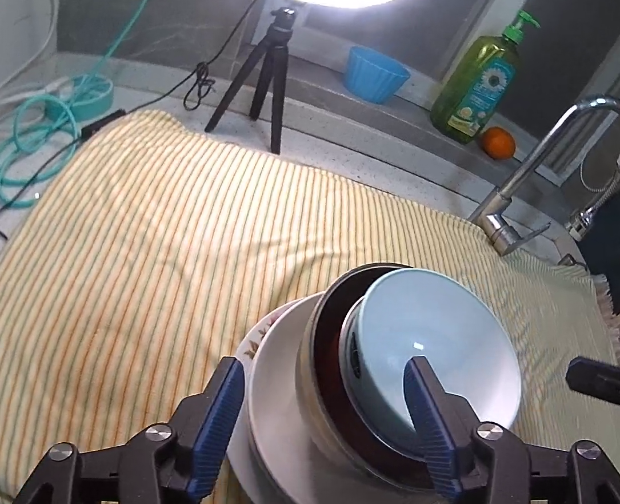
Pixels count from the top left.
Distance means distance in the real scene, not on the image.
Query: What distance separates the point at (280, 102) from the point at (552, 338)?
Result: around 50.7 centimetres
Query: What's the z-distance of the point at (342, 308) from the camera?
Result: around 18.8 centimetres
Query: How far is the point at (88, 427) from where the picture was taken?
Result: around 18.3 centimetres
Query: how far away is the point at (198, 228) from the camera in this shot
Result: around 31.9 centimetres
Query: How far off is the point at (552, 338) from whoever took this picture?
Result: around 40.6 centimetres
